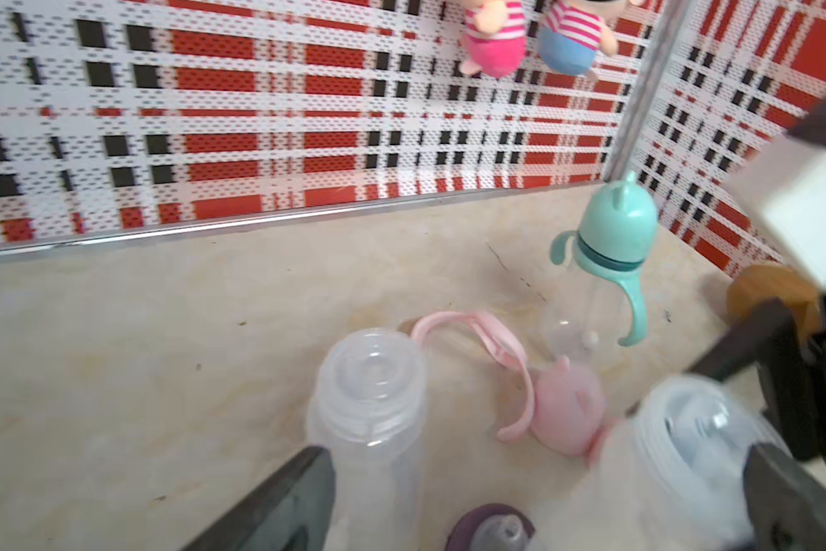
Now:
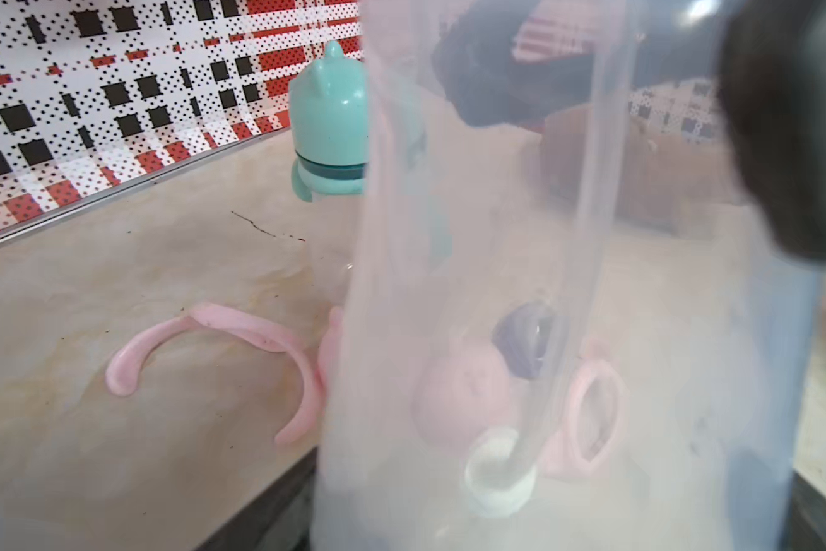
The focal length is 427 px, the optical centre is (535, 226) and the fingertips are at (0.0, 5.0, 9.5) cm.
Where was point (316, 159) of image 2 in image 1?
[591, 245]
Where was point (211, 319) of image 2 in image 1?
[490, 326]
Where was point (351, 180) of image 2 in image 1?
[610, 270]
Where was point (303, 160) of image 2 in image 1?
[580, 241]
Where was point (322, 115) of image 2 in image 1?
[611, 219]
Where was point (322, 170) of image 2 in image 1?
[591, 254]
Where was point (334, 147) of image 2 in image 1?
[607, 242]
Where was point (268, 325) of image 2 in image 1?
[519, 347]
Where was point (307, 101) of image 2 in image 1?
[603, 206]
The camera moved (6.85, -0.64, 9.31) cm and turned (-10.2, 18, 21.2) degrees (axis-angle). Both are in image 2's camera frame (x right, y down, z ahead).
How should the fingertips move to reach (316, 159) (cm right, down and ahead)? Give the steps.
In image 1: (591, 245)
Lens distortion: small
With the camera's turn undone = (591, 245) rotated by (10.2, -18, -21.2) degrees = (447, 173)
Shift in x = 447 - 316 = 131 px
Pixels from centre = 447 - 535 = -88 px
Depth = (focal length * move right - pixels from centre * move ahead) / shift = (427 * 6.85 - (-88) * 9.31) / 131 = (2924.95 - (-819.28)) / 131 = 3744.23 / 131 = 28.6 cm
Right of the camera ~ -14.8 cm
Down from the camera ~ -4.2 cm
Offset = (right, down, depth) - fingertips = (-14.8, -4.2, 28.6) - (0.0, 5.0, 9.5) = (-14.8, -9.2, 19.1) cm
Would closing now pinch that exact spot? no
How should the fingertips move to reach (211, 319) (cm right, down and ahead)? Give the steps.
In image 1: (490, 326)
Lens distortion: small
With the camera's turn undone = (490, 326) rotated by (10.2, -18, -21.2) degrees = (380, 289)
Shift in x = 380 - 211 = 169 px
Pixels from centre = 380 - 535 = -155 px
Depth = (focal length * move right - pixels from centre * move ahead) / shift = (427 * 6.85 - (-155) * 9.31) / 169 = (2924.95 - (-1443.05)) / 169 = 4368 / 169 = 25.8 cm
Right of the camera ~ -19.7 cm
Down from the camera ~ 5.3 cm
Offset = (right, down, depth) - fingertips = (-19.7, 5.3, 25.8) - (0.0, 5.0, 9.5) = (-19.7, 0.3, 16.3) cm
Would closing now pinch that exact spot? no
